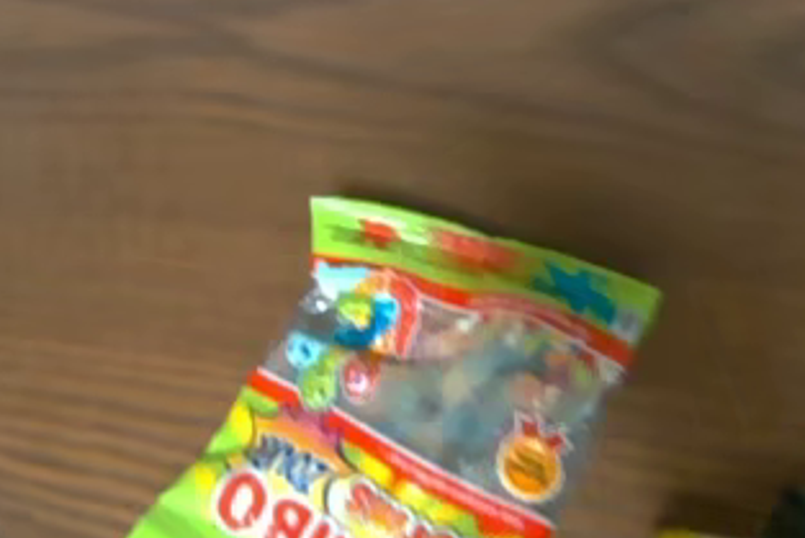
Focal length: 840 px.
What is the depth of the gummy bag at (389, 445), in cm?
32.6
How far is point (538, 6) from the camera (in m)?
0.409
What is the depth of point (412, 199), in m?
0.379
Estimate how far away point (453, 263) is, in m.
0.336
